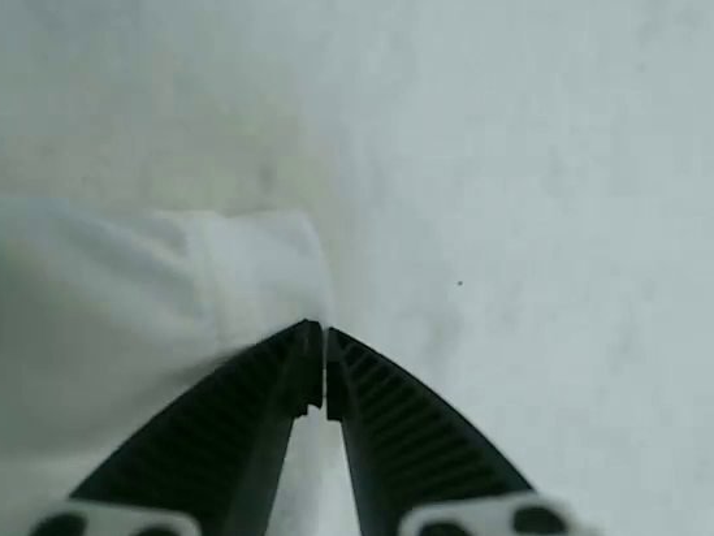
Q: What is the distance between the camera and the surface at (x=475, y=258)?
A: About 123 mm
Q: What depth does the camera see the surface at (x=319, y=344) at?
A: About 125 mm
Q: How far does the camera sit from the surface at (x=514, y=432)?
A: About 133 mm
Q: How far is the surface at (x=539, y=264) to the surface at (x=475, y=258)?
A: About 13 mm
